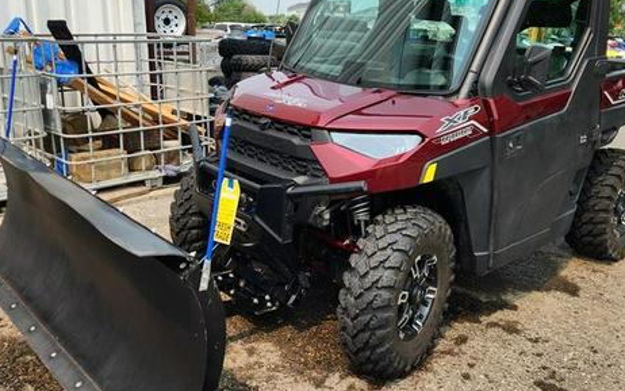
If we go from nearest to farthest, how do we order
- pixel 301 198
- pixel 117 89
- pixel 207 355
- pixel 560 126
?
pixel 207 355, pixel 301 198, pixel 560 126, pixel 117 89

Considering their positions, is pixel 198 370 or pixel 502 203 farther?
pixel 502 203

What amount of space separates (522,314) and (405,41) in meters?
1.95

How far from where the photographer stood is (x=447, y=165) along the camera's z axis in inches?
142

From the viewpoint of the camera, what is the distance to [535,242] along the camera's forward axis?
438cm

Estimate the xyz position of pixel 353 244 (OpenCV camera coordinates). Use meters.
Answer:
(0.22, 0.26, 3.79)

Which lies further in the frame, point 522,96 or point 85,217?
point 522,96

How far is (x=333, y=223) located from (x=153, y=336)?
1233 mm

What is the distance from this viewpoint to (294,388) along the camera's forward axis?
11.8 feet

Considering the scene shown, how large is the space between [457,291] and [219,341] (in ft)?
8.87

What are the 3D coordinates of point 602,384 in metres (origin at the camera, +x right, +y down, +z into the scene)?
(1.56, 1.02, 3.69)

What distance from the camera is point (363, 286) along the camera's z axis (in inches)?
135

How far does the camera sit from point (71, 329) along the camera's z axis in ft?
11.1

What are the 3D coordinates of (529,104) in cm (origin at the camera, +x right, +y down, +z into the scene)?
(125, -52, 399)

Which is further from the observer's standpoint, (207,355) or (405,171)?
(405,171)

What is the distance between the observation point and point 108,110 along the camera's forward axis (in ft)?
24.2

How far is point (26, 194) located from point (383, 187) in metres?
2.01

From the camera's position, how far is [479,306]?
184 inches

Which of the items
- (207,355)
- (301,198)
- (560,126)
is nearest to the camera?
(207,355)

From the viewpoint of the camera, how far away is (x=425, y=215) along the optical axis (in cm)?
363

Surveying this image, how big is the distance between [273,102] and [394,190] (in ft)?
2.77

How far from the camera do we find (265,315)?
445cm

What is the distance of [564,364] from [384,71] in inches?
76.9
